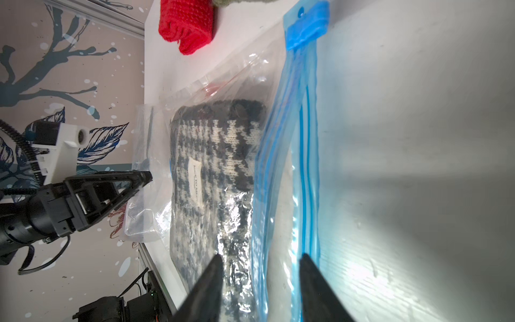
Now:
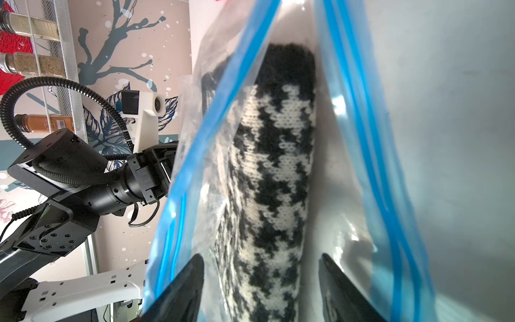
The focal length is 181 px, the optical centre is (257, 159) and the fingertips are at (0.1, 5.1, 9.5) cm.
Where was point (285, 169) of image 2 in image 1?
[251, 168]
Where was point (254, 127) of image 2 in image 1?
[233, 143]
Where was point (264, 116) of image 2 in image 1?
[240, 137]
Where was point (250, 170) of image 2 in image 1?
[229, 171]
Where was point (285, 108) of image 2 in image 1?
[252, 133]
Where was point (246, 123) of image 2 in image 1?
[228, 141]
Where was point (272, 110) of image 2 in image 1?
[245, 134]
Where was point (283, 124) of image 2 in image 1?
[250, 142]
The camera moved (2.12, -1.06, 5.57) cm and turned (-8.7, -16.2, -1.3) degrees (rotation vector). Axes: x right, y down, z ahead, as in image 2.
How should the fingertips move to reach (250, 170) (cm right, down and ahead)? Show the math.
Match in image 1: (229, 171)
Lens distortion: small
Corrected for the turn = (229, 171) rotated by (8.7, 16.2, 1.3) degrees = (281, 143)
Parallax in x = 281 - 250 = 31 px
Pixels from centre = 281 - 257 = 24 px
Depth = (focal length × move right - pixels from centre × move ahead) / parallax = (181 × 2.12 - 24 × 5.57) / 31 = (383.72 - 133.68) / 31 = 250.04 / 31 = 8.1 cm
Right of the camera = (x - centre x) × depth / focal length = (250 - 257) × 8.1 / 181 = -0.3 cm
Down from the camera = (y - centre y) × depth / focal length = (170 - 159) × 8.1 / 181 = 0.5 cm
Offset = (right, down, depth) - fingertips = (-0.3, 0.5, 8.1) - (0.1, 5.1, 9.5) = (-0.4, -4.6, -1.4) cm
Between the fingers? no
